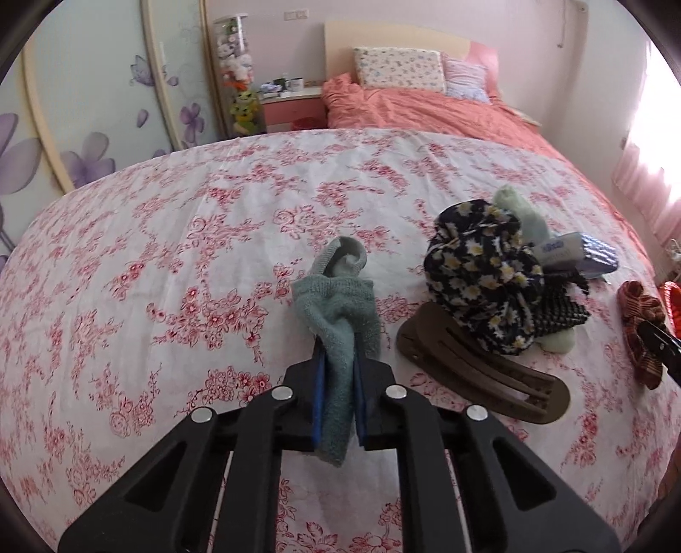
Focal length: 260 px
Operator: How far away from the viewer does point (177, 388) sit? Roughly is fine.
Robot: 0.12 meters
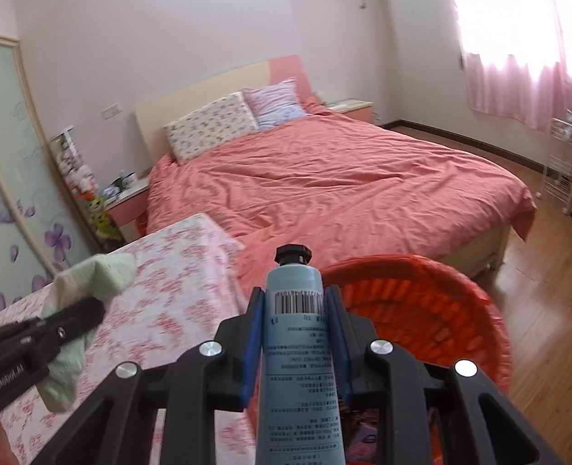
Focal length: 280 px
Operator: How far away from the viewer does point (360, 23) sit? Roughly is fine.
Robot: 2.26 meters
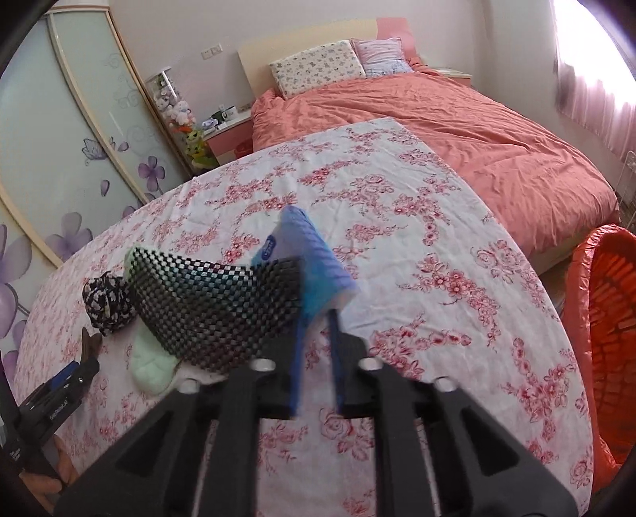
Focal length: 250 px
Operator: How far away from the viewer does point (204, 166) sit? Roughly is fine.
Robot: 1.98 meters
